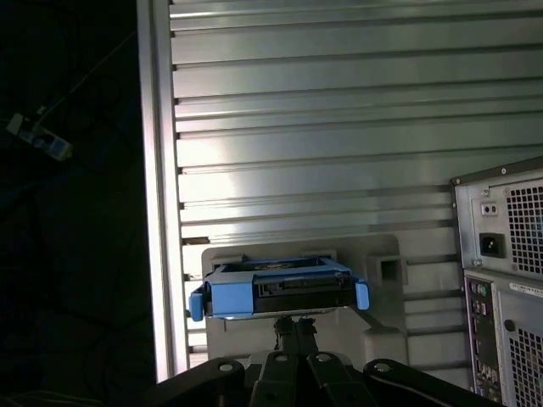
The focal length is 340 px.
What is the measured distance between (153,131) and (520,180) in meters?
0.367

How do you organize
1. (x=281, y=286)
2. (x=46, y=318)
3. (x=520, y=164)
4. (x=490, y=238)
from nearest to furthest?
(x=281, y=286) < (x=520, y=164) < (x=490, y=238) < (x=46, y=318)

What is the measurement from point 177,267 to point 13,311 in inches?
45.37

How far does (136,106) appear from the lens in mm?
1209

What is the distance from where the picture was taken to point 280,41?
1.262 ft

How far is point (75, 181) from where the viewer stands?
1.181m

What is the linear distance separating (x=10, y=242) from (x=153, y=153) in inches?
43.83

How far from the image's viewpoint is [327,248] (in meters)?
0.369

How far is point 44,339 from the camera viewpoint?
115.6 centimetres

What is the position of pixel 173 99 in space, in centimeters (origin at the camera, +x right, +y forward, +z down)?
(-11.2, 38.1, -12.3)

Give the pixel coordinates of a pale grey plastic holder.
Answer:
(382, 255)

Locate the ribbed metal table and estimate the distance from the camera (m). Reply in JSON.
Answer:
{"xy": [322, 127], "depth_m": 0.381}

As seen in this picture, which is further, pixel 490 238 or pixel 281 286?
pixel 490 238

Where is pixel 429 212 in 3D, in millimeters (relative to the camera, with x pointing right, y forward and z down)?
(179, 378, 5)

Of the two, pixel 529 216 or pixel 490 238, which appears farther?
pixel 490 238

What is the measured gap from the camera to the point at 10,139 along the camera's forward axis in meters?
1.173

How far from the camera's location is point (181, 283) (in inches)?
14.54

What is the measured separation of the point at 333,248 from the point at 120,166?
1.043 metres

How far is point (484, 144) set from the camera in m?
0.383
